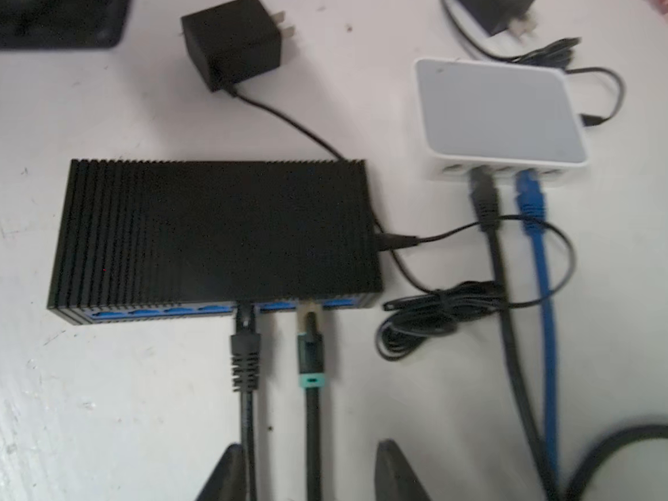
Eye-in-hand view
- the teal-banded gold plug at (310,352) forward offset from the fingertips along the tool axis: 7 centimeters.
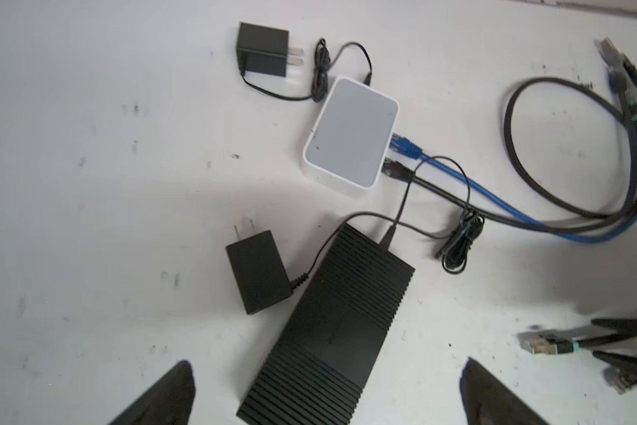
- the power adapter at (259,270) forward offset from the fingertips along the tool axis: 10 centimeters.
